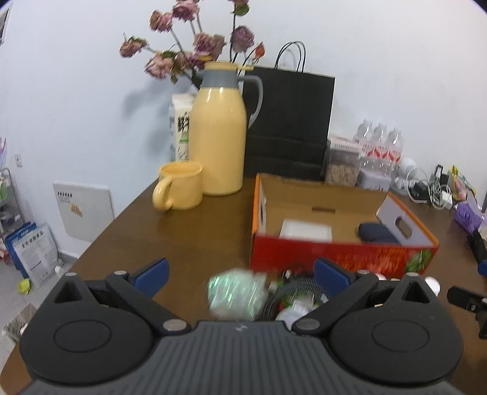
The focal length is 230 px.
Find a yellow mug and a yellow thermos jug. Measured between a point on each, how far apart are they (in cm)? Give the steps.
Yellow mug: at (178, 190), depth ≈ 45.0 cm
Yellow thermos jug: at (218, 115), depth ≈ 46.7 cm
Offset across the image ≈ 18.1 cm
Depth offset = 46.7 − 45.0 = 1.7 cm
Total distance = √(offset across the image² + depth offset²) = √(18.1² + 1.7²) = 18.2 cm
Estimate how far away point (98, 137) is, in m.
0.777
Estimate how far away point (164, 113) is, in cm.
72.1
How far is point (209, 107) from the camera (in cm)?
46.2
